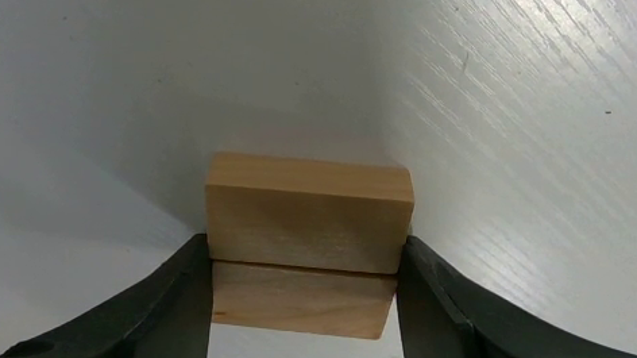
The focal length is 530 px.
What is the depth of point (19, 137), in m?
0.133
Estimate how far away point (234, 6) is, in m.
0.112
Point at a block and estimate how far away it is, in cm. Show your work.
Position in the image: (277, 210)
Edges: (207, 205), (410, 223)
Size in the image = √((410 − 207)² + (223 − 205)²) = 204 px
True size ≈ 5.0 cm
Depth = focal length × true size ÷ size in the image = 530 × 5.0 ÷ 204 = 13.0 cm
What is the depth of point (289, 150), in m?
0.133
